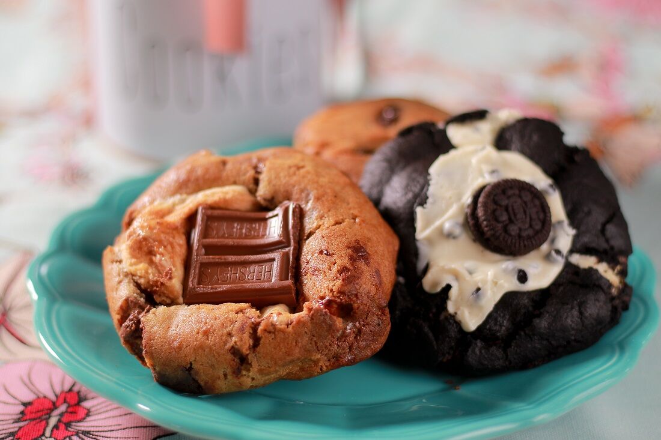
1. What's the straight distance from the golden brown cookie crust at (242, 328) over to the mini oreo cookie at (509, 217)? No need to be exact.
~0.10 m
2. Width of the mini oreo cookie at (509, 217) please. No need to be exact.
~0.03 m
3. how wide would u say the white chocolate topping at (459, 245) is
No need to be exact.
~0.06 m
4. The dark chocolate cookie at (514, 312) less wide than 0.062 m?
No
